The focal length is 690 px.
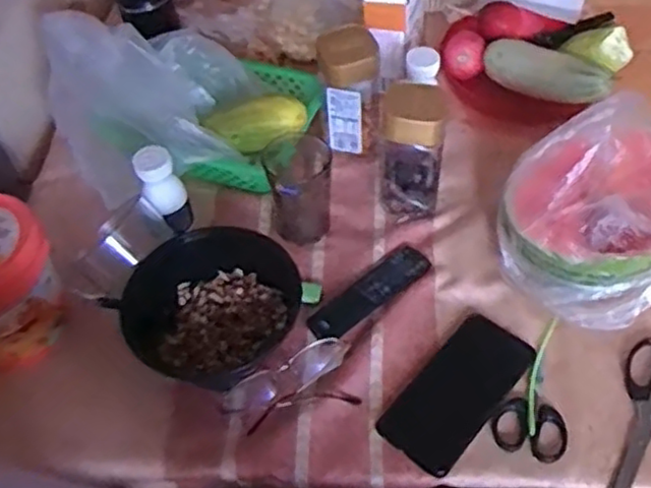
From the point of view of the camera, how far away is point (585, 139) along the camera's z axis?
623 millimetres

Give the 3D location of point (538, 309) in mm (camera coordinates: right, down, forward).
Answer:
(219, 68, 709)

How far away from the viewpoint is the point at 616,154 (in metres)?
0.63

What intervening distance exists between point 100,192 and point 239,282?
22.8cm

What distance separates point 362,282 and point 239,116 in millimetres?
234

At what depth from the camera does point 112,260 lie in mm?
674

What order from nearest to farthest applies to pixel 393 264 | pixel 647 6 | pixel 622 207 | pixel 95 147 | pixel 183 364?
pixel 622 207
pixel 183 364
pixel 393 264
pixel 95 147
pixel 647 6

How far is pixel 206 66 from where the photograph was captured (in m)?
0.84

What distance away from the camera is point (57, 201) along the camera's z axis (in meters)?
0.84

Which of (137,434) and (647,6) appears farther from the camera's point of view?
(647,6)

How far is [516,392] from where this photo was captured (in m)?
0.65

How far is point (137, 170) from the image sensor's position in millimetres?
716

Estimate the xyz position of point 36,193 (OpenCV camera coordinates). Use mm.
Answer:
(-359, -62, 855)

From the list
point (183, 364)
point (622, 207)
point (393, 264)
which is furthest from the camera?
point (393, 264)

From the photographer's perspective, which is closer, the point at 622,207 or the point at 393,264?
the point at 622,207

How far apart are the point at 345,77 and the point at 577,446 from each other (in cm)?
44.6

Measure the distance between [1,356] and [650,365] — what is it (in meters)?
0.62

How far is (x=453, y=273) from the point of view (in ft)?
2.39

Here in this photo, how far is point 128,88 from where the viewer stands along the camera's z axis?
809mm

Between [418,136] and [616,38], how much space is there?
0.32 metres

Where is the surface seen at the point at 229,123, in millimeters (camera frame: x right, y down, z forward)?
(-109, -137, 783)

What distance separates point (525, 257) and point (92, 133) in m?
0.53

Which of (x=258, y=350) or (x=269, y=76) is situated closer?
(x=258, y=350)
